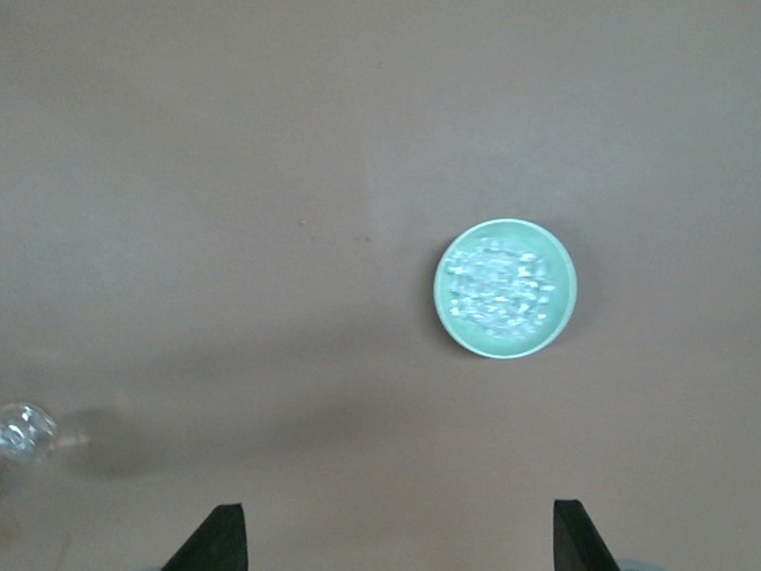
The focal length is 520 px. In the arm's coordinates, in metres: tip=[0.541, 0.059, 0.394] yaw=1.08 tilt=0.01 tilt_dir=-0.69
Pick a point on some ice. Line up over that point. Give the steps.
Ice: pixel (502, 284)
Spot straight below the gripper: (421, 331)
Gap right in the image: about 0.083 m
Gap up in the image: about 0.051 m
Image right, in the arm's axes = (cos(yaw), sin(yaw)) = (cos(1.08), sin(1.08)) = (0.471, 0.882)
Image up, in the arm's axes = (-sin(yaw), cos(yaw)) = (-0.882, 0.471)
Move = gap right * image right + gap up * image up = 0.083 * (0.471, 0.882) + 0.051 * (-0.882, 0.471) = (-0.006, 0.097) m
Goal = tip + move = (0.541, 0.059) + (-0.006, 0.097) = (0.535, 0.156) m
Distance to move = sqrt((-0.006)^2 + 0.097^2) = 0.097 m
Already lined up (within 0.02 m)? 0.097 >= 0.02, so no
